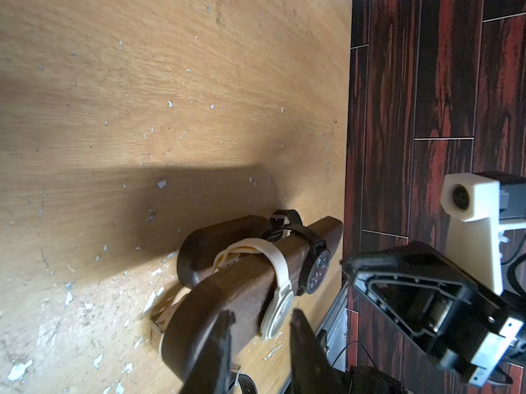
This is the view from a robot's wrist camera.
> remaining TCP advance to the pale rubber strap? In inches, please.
2.9
